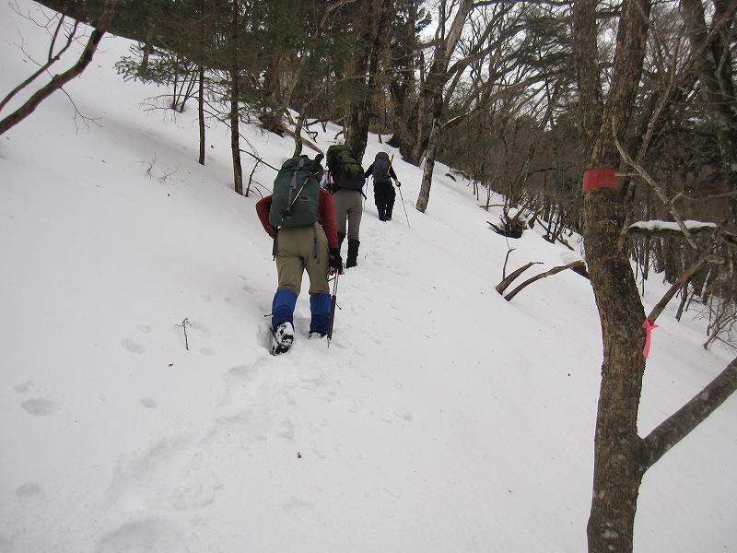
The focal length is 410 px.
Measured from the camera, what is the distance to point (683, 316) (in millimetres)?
13859

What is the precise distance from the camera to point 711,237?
1.99 meters

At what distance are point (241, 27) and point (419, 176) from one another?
1041 centimetres

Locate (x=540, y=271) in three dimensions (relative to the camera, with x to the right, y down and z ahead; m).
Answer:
(4.14, -0.12, 9.80)

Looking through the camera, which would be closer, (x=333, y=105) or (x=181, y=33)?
(x=181, y=33)

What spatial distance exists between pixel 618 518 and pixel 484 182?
2104 cm

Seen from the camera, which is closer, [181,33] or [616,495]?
[616,495]

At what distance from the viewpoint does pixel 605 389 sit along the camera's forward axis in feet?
5.90

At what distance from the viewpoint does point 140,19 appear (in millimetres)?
5746

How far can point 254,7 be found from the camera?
5633mm

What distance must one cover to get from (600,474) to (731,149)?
4795mm

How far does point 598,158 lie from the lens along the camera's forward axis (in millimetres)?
1975

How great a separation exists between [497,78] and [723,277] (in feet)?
62.1

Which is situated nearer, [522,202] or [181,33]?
[181,33]

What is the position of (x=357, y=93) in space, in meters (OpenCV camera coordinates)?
(-0.18, -3.12, 6.94)

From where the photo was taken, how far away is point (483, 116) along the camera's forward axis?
21062mm

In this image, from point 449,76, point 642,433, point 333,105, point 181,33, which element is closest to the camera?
point 642,433

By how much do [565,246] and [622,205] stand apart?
1550cm

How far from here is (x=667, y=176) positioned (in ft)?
42.5

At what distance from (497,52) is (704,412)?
1948 cm

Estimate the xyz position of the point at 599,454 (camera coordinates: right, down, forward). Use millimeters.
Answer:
(1002, 774, 1765)

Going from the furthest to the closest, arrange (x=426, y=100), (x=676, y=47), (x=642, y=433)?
1. (x=426, y=100)
2. (x=642, y=433)
3. (x=676, y=47)

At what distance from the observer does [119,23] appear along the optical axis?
5.91 metres
